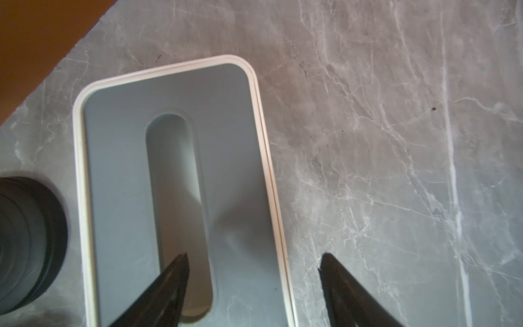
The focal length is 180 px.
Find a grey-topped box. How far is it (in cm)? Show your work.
Pixel: (122, 184)
Endpoints: (78, 206), (276, 189)
Apparent size = √((276 − 78)² + (206 − 189)²) = 199 px
Actual size ≈ 12.3 cm
Depth = focal length × actual size / apparent size = 180 × 12.3 / 199 = 11.1 cm
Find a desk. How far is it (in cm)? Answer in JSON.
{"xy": [396, 141], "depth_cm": 17.0}
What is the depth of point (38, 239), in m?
0.159
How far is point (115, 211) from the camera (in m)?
0.113
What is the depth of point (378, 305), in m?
0.064
